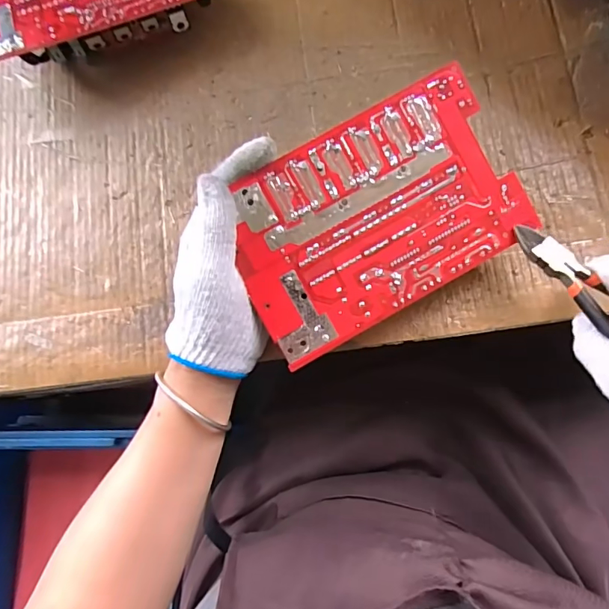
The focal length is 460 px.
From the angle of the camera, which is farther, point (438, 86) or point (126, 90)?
point (126, 90)

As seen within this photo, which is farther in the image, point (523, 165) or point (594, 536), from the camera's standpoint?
point (594, 536)

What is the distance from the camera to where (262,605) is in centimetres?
20.2

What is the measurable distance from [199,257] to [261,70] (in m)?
0.20

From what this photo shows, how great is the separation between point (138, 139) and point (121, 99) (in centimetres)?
4.1

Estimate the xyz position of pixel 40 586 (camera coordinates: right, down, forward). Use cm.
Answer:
(-16.5, 17.6, 29.7)

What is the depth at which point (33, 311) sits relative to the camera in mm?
379

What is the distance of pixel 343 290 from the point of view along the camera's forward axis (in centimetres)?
31.0

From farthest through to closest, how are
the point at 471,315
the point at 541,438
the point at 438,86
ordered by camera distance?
1. the point at 541,438
2. the point at 471,315
3. the point at 438,86

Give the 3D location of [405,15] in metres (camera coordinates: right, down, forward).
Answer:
(0.086, -0.244, 0.381)

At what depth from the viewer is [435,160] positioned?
30.7 cm

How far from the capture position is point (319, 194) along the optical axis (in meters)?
0.30

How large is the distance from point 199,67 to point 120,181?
0.12m

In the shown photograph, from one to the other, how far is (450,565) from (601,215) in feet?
0.90

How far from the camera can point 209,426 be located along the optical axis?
1.040ft

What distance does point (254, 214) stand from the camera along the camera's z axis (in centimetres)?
30.4

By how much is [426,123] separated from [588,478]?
408 millimetres

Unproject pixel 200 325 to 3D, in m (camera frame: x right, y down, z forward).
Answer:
(-0.065, 0.013, 0.291)

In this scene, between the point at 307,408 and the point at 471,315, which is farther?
the point at 307,408

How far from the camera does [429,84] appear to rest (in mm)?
303

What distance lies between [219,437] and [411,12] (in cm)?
37.5

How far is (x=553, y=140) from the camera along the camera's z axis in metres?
0.35

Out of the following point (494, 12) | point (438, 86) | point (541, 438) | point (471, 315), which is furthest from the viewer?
point (541, 438)
